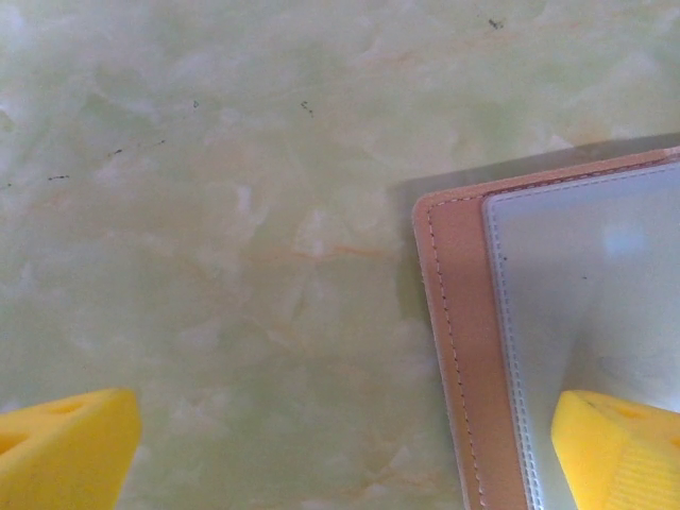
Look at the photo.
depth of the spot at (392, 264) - 10.5 cm
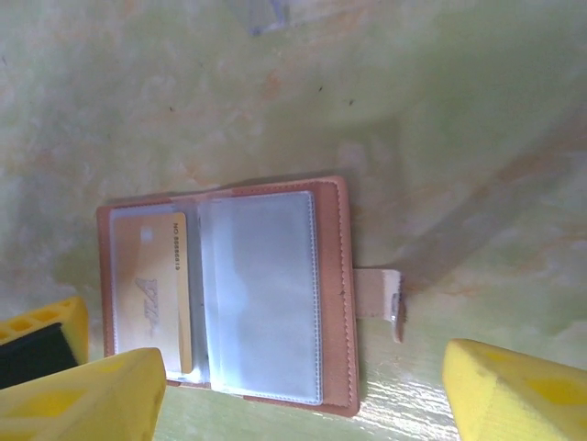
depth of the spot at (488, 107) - 13.9 cm
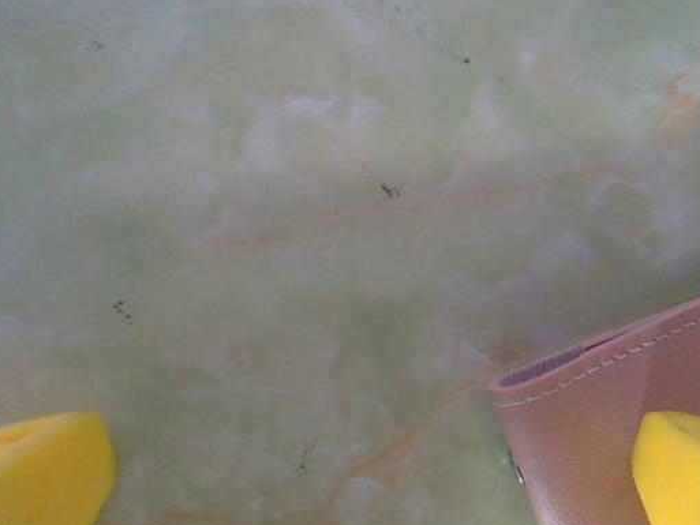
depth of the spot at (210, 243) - 9.8 cm
